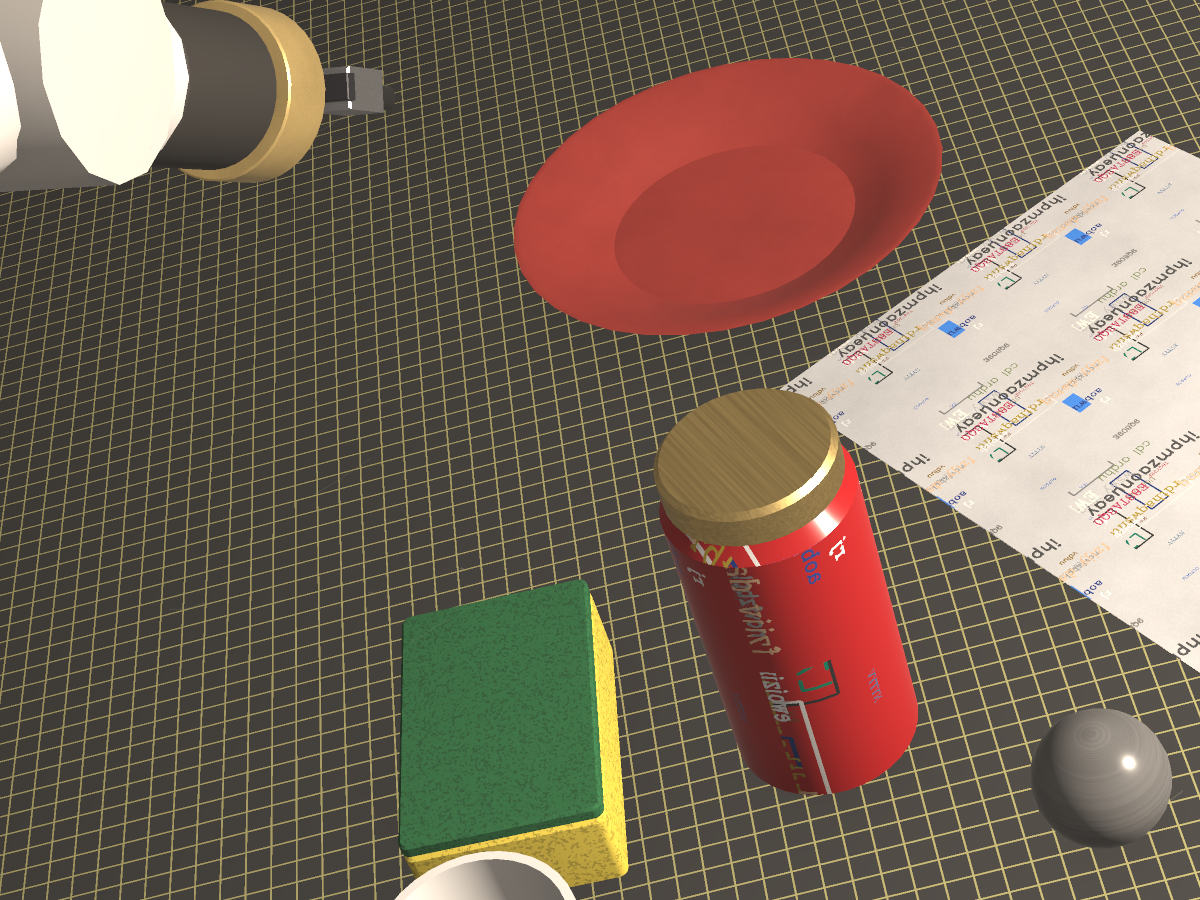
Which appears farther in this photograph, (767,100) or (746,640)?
(767,100)

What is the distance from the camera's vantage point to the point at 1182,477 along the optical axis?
0.888m

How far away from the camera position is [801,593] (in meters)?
0.751

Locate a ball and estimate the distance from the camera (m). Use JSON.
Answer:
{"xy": [1100, 778], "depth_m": 0.749}

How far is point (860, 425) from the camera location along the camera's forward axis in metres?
0.954

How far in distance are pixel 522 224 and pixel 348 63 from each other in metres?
0.234

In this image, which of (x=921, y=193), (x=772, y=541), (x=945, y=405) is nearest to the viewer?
(x=772, y=541)

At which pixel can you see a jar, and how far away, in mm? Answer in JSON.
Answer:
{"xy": [786, 589], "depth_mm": 748}

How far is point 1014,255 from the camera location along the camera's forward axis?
3.298 feet

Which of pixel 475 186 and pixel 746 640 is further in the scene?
pixel 475 186

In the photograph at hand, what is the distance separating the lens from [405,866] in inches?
33.45

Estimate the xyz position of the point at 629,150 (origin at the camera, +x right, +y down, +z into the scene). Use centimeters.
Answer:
(1.4, -14.0, 111.3)

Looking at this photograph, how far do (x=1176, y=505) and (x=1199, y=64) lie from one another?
0.277m

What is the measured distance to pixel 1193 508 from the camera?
2.871 ft

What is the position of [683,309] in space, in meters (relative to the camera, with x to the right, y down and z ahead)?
(0.036, -0.061, 1.026)

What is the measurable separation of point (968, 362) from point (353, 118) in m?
0.399

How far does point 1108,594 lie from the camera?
2.808 feet

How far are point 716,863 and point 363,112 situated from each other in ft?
1.204

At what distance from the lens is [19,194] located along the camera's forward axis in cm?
125.1
